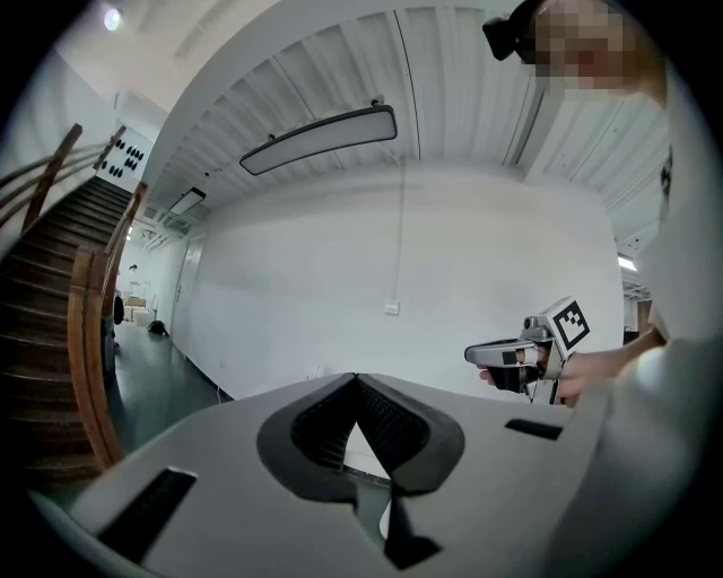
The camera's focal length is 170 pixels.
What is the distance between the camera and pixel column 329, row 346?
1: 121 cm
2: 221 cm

1

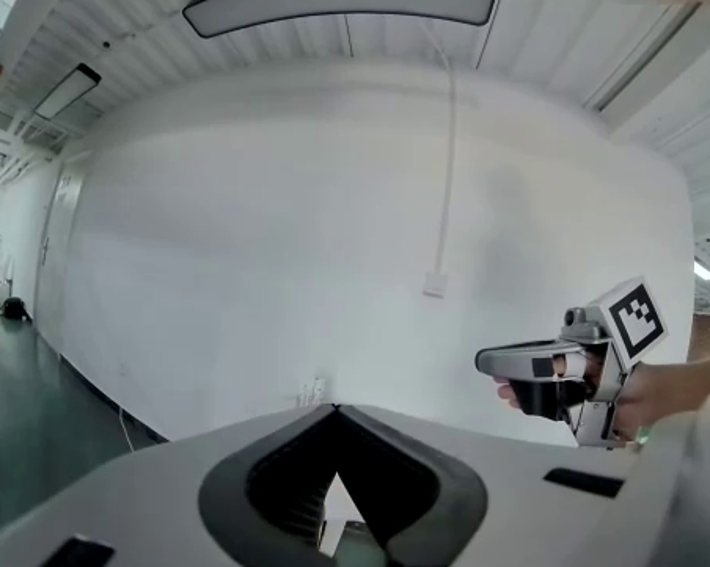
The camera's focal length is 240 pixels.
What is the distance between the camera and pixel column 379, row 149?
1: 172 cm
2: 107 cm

2

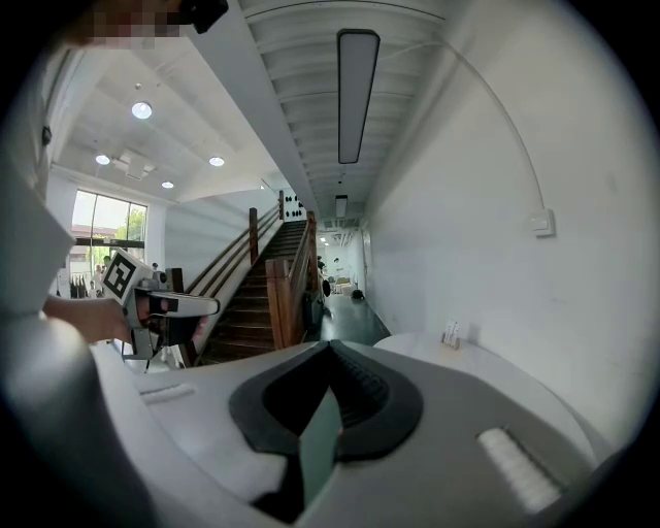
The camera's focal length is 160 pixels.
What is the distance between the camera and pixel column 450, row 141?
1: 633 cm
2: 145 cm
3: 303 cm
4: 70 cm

4

